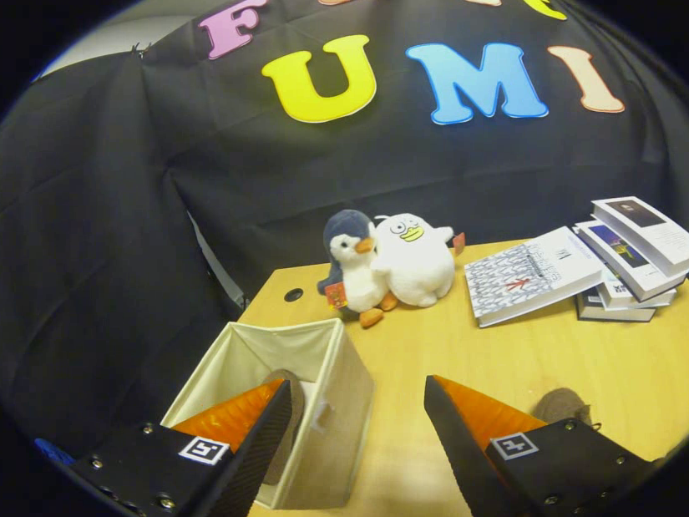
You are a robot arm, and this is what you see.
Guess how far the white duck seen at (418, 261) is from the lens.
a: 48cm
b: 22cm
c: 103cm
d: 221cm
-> a
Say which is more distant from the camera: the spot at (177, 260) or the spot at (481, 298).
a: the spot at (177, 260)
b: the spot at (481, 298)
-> a
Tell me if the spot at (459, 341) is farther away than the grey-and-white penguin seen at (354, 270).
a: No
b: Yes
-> a
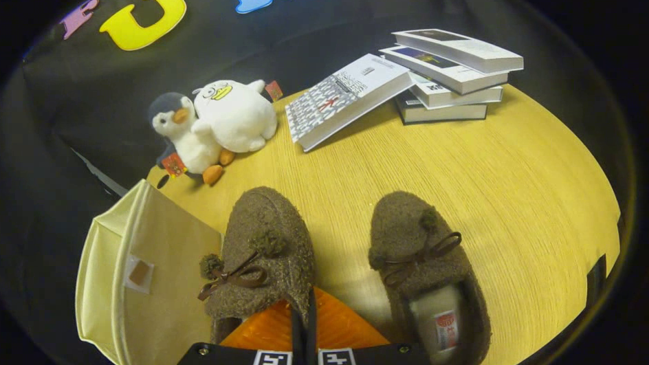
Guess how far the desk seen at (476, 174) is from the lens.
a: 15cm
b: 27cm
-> b
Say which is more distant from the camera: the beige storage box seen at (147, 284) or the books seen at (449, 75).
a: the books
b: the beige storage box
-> a
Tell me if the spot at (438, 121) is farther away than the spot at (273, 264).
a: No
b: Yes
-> b
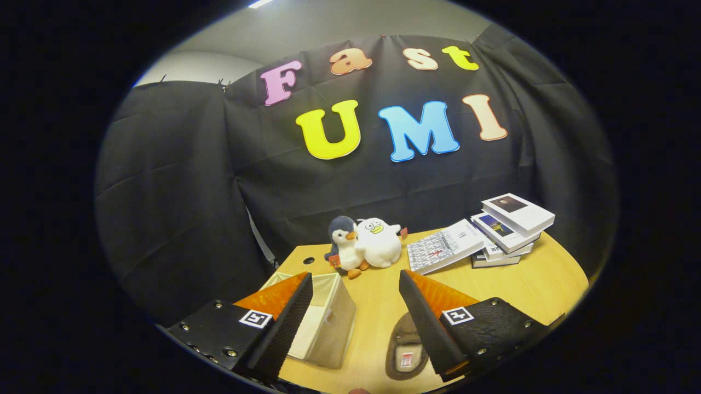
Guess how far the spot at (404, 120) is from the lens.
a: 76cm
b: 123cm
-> a
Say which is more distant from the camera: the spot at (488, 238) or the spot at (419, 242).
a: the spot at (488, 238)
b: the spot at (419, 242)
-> b
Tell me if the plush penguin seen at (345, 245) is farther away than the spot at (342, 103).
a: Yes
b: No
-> b
